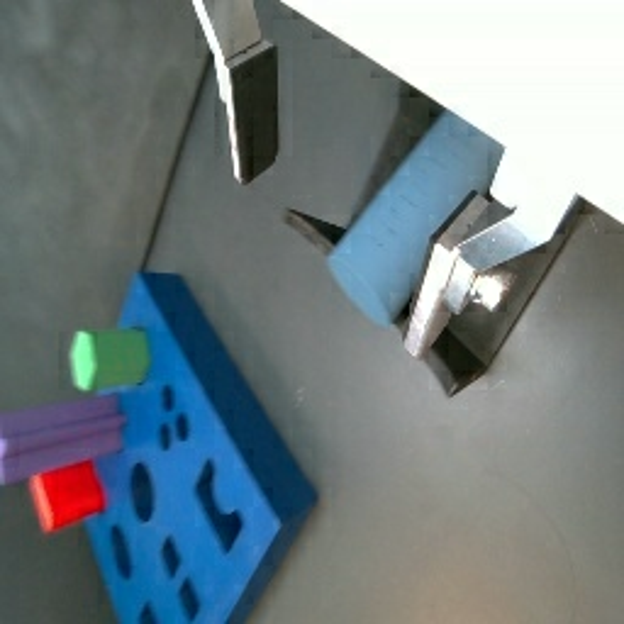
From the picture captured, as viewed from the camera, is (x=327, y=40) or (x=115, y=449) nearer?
(x=327, y=40)

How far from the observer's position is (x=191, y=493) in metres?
0.318

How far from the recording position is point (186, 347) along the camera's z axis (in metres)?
0.333

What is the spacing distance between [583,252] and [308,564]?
25.4 centimetres

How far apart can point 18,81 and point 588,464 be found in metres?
0.505

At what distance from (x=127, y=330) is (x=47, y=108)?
0.610ft

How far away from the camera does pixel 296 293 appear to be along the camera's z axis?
31.6 centimetres

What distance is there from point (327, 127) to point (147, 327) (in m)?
0.211

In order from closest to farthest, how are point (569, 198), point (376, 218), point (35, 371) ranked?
point (569, 198) → point (376, 218) → point (35, 371)

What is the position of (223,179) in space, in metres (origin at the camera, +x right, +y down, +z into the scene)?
(-0.079, -0.098, 0.367)

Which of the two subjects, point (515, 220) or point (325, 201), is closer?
point (515, 220)

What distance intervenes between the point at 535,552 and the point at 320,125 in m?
0.260

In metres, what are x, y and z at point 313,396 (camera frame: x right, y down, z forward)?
(0.007, 0.049, 0.306)

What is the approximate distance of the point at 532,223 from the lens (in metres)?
0.093

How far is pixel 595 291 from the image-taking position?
0.657 feet

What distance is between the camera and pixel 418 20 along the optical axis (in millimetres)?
70

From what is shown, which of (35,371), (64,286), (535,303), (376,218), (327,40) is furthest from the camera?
(35,371)

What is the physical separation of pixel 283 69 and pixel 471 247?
10.63 inches

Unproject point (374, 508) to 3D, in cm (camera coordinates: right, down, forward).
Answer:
(5.0, 10.5, 27.5)

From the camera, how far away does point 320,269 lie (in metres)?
0.302

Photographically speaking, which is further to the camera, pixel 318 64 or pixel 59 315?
pixel 59 315

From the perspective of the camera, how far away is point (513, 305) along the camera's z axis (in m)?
0.217

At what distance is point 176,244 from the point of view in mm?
408
